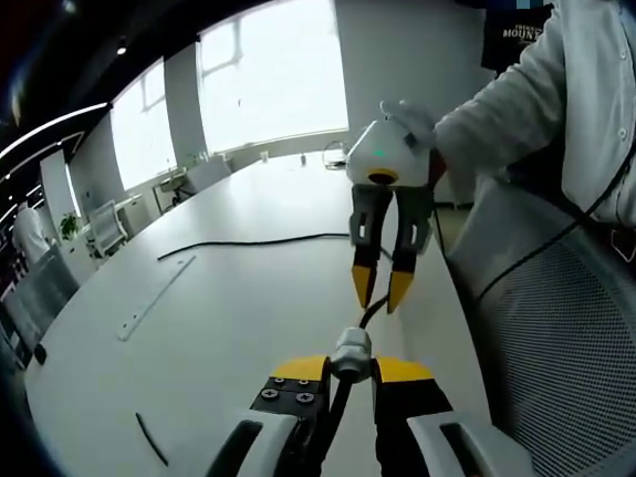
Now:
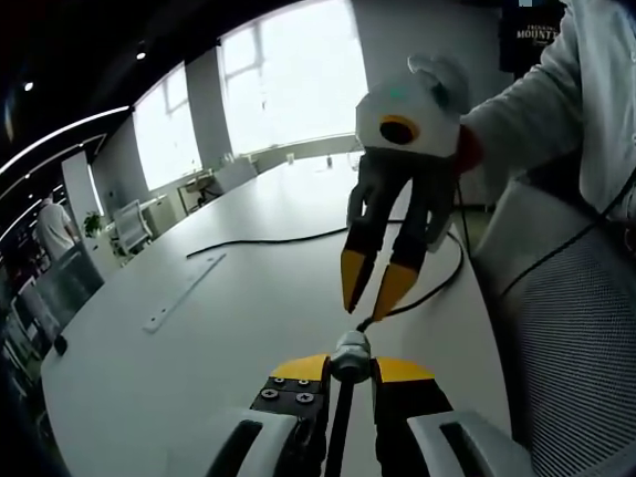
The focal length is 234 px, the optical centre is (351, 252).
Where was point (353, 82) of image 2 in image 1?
[329, 78]
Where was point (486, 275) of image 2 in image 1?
[462, 274]
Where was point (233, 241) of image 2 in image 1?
[204, 243]
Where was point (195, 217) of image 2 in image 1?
[168, 218]
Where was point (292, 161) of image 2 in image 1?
[266, 159]
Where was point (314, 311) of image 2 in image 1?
[287, 314]
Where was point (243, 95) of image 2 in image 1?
[220, 92]
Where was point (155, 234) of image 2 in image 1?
[130, 234]
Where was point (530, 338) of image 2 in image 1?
[510, 337]
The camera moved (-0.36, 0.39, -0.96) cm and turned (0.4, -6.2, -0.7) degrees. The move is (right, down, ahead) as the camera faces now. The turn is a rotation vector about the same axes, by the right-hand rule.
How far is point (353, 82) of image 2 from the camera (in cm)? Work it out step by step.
In image 1: (329, 78)
Lens distortion: too large to triangulate
Estimated depth ≈ 193.7 cm
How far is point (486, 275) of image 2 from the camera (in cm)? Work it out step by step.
In image 1: (462, 274)
Lens distortion: too large to triangulate
Estimated depth ≈ 35.0 cm
